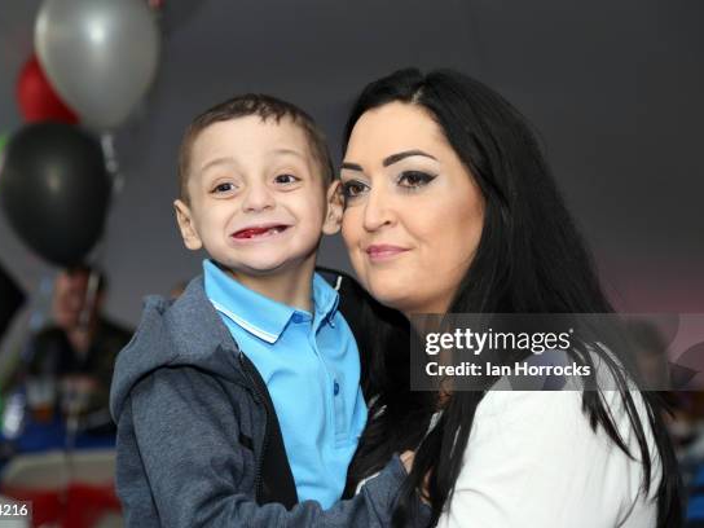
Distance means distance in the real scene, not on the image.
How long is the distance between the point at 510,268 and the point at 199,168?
417 mm

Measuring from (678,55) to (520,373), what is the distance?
10.1 feet

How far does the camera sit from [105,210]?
3439 mm

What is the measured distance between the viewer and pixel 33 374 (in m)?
3.50

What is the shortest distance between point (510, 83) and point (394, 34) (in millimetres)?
522

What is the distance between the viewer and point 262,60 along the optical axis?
3.56 metres

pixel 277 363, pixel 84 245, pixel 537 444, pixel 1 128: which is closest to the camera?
pixel 537 444

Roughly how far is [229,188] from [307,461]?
358mm

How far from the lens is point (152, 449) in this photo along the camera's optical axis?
1.02m

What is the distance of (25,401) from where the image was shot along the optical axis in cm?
351

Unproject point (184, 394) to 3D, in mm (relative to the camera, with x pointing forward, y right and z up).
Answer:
(1040, -186, -145)

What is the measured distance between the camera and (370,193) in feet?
3.72

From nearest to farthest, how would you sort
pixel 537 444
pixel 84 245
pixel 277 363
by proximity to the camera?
pixel 537 444 → pixel 277 363 → pixel 84 245

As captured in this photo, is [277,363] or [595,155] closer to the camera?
[277,363]

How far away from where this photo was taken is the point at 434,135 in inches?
44.1

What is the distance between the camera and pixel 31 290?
434 centimetres

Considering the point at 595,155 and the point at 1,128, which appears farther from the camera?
the point at 1,128

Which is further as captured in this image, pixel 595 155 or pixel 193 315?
pixel 595 155

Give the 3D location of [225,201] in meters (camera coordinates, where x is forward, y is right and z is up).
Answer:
(1.19, -0.16, 0.08)

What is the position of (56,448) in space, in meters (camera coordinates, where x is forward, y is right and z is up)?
(3.44, -1.09, -0.68)

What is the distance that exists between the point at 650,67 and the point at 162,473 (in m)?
3.30

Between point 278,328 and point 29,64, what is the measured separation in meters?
2.96

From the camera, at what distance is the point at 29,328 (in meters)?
4.10
